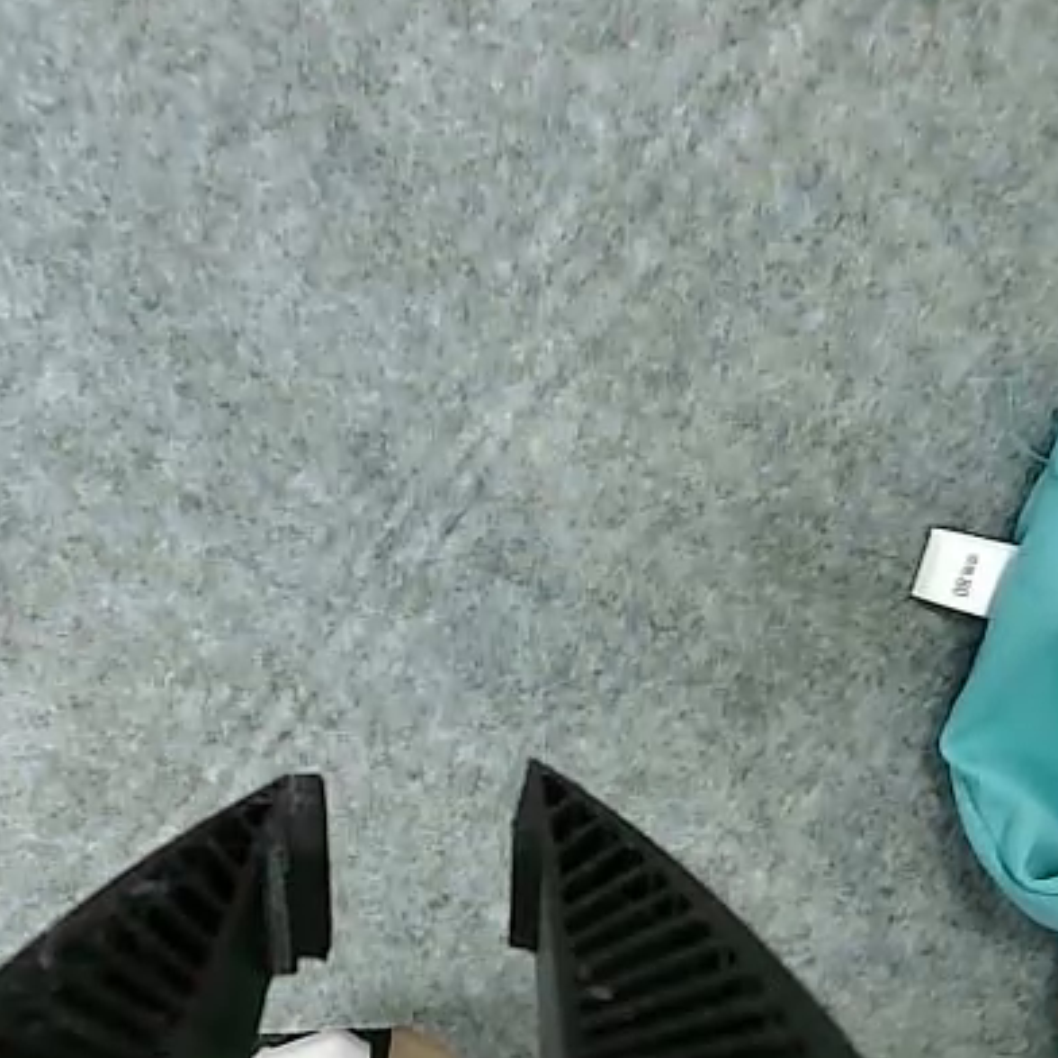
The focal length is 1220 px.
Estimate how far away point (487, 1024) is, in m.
0.262
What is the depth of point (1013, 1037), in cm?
26.1
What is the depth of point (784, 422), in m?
0.228
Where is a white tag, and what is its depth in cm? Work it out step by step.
Position in the image: (962, 573)
Endpoints: (950, 608), (973, 536)
Size in pixels = √((973 - 950)² + (608 - 536)²) = 76 px
True size ≈ 1.4 cm
Distance from the camera = focal length × true size / size in pixels = 1220 × 1.4 / 76 = 22.5 cm
